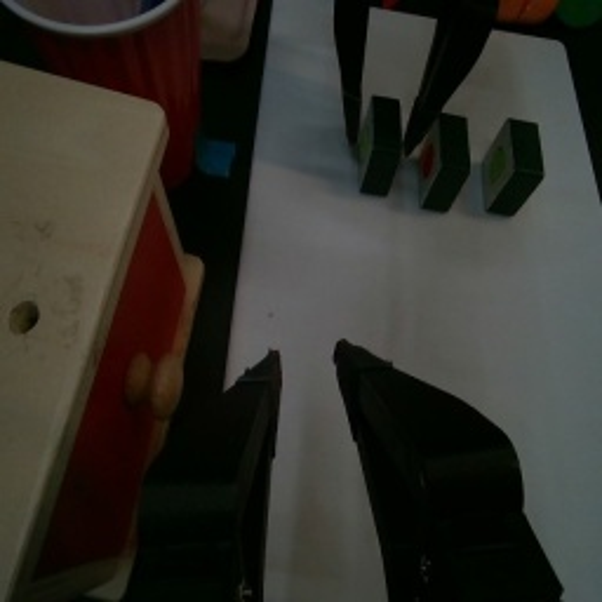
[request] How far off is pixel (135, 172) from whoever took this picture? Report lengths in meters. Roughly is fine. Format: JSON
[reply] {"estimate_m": 0.12}
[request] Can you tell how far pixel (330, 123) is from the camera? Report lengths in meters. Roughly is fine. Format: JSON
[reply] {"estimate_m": 0.26}
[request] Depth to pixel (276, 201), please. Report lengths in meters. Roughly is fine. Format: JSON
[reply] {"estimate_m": 0.23}
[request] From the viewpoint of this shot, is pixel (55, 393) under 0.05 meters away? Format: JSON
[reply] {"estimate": false}
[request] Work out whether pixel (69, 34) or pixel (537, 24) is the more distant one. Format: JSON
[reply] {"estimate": "pixel (537, 24)"}
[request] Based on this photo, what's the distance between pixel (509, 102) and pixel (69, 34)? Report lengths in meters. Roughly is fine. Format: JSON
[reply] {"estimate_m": 0.29}
